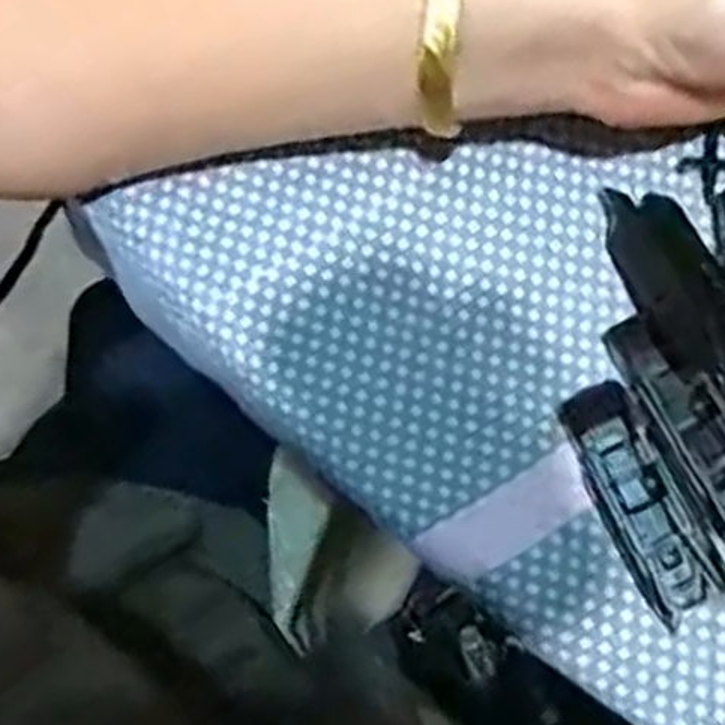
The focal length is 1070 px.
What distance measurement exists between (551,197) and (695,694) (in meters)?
0.146

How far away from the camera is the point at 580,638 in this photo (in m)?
0.290

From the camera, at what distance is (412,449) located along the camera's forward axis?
30.3cm

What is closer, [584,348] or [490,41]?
[490,41]

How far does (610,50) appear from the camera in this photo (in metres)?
0.237

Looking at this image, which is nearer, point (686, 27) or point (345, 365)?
point (686, 27)

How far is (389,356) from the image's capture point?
0.308 m

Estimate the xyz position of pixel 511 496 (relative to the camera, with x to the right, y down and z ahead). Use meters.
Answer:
(0.042, 0.037, 0.299)

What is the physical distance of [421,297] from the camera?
31.2cm

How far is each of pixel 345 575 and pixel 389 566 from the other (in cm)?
4.0

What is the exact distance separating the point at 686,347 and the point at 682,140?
6.4 cm

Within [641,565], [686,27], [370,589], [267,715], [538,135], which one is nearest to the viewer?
[686,27]

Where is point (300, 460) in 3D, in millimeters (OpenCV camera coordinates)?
(-30, 48, 529)

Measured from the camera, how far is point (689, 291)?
30.3 cm

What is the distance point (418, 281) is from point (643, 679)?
12.8 cm

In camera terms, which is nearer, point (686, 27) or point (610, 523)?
point (686, 27)

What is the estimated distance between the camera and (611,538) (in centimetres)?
29.4

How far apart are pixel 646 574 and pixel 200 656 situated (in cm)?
21.8

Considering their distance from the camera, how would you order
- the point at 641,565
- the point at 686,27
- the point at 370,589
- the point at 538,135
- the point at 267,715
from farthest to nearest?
the point at 370,589 → the point at 267,715 → the point at 538,135 → the point at 641,565 → the point at 686,27

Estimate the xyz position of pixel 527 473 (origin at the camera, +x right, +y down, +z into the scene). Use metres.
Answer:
(0.046, 0.031, 0.300)

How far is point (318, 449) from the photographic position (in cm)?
30.7

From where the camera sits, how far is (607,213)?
314mm

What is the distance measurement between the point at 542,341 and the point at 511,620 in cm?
7.9
